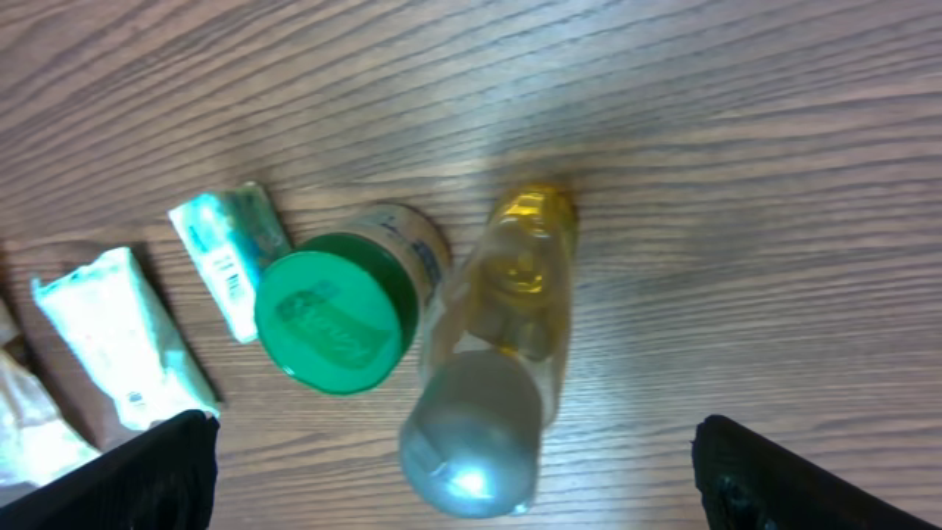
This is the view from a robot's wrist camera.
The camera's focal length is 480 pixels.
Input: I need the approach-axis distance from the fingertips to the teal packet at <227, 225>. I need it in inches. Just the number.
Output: 5.7
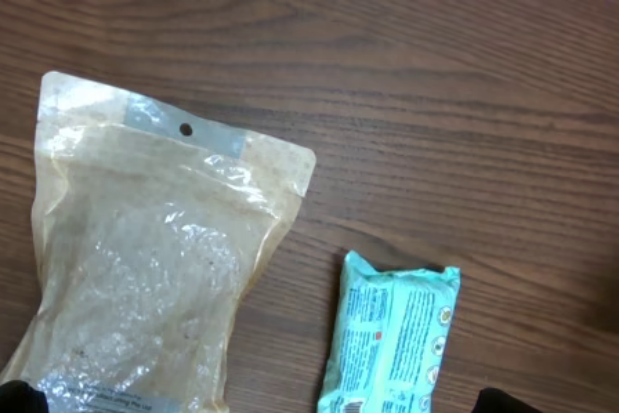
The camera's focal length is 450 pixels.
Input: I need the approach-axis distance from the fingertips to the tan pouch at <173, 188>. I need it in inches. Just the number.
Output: 6.7
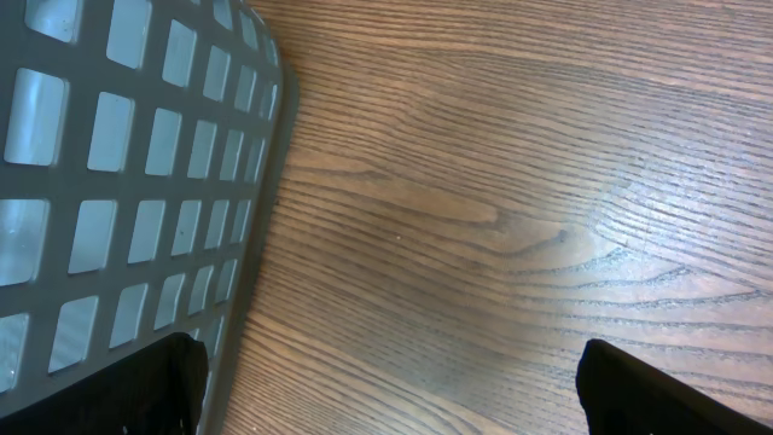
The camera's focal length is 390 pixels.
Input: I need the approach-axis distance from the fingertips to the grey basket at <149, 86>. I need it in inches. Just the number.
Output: 2.9
